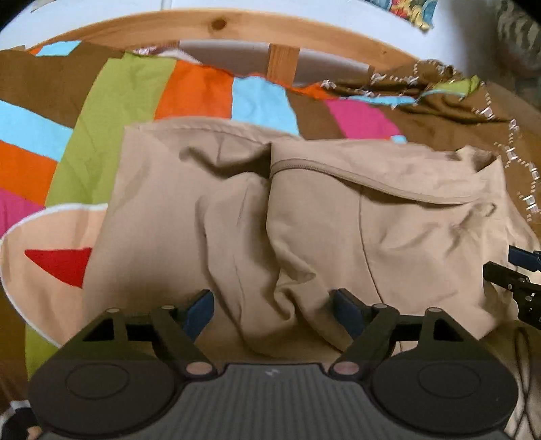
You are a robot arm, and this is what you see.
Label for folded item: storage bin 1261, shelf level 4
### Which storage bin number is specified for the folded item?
The folded item is assigned to storage bin 1261.

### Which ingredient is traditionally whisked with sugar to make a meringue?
Egg whites

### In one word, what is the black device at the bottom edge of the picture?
Gripper

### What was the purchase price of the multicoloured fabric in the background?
The purchase price of the multicoloured fabric cannot be determined from the photo.

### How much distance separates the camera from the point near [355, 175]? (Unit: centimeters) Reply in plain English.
Relative to the camera, the point near [355, 175] sits at a depth of 16.8 centimetres.

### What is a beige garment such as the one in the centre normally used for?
Being worn as clothing

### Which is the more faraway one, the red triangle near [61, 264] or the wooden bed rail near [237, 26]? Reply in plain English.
In terms of distance to the camera, between the red triangle near [61, 264] and the wooden bed rail near [237, 26] the larger belongs to the wooden bed rail.

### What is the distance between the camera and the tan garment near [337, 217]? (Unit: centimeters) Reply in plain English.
Judging by eye, the tan garment near [337, 217] is 16.0 centimetres from the camera.

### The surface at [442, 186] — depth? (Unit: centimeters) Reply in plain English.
From the lens, the surface at [442, 186] is about 18.4 centimetres away.

